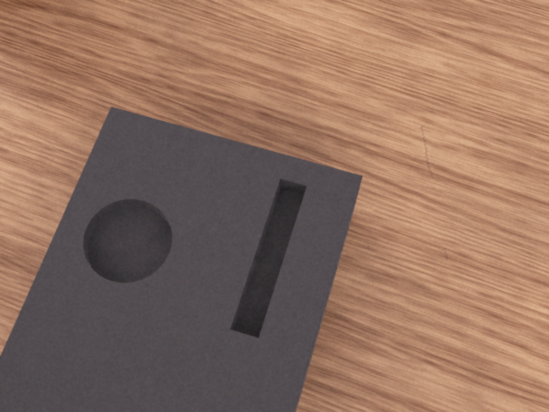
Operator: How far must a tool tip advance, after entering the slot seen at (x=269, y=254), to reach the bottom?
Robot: Roughly 0.9 cm
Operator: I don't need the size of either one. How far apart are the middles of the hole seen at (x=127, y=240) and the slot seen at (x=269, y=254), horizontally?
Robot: Roughly 5.2 cm
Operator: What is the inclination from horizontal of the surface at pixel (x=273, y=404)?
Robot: Roughly 0°
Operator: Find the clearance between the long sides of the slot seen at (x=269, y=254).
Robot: Roughly 1.0 cm
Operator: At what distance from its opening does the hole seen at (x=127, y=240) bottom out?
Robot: Roughly 0.7 cm
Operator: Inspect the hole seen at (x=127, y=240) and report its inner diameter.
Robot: Roughly 3.2 cm
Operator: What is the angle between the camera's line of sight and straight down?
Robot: Roughly 22°
